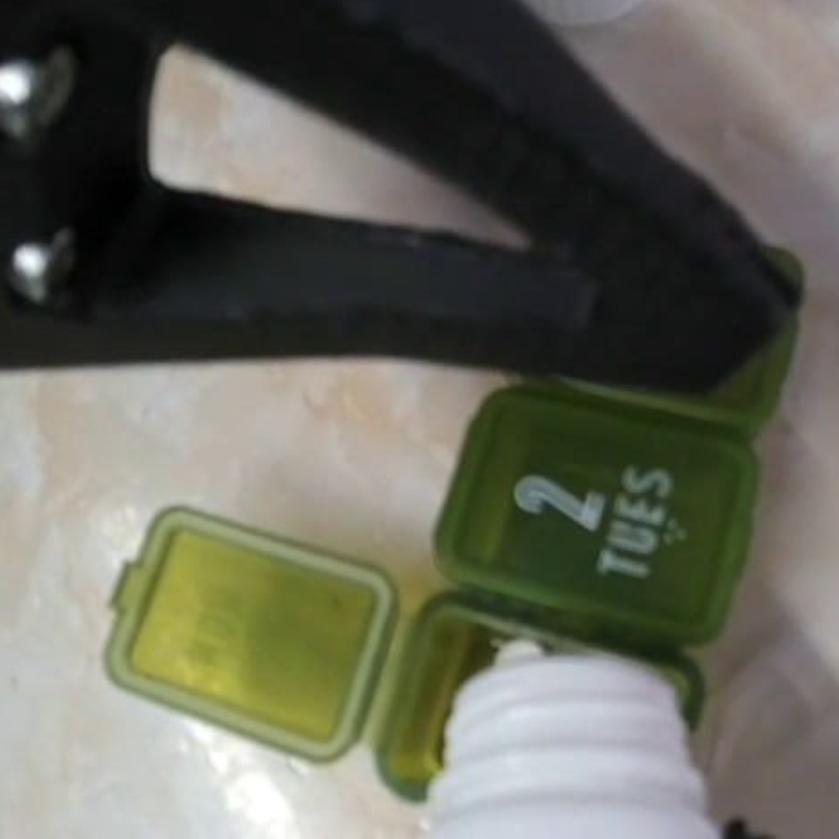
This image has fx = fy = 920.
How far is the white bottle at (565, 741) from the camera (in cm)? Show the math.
Real size ≈ 2.5 cm
Endpoints: (446, 741), (686, 741)
Size in the image = 686 - 446 = 240 px
Distance from the camera = focal length · real size / size in the image = 920 · 2.5 / 240 = 9.6 cm
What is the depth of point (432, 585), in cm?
14.5
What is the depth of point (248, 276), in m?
0.08
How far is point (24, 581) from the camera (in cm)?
15.4
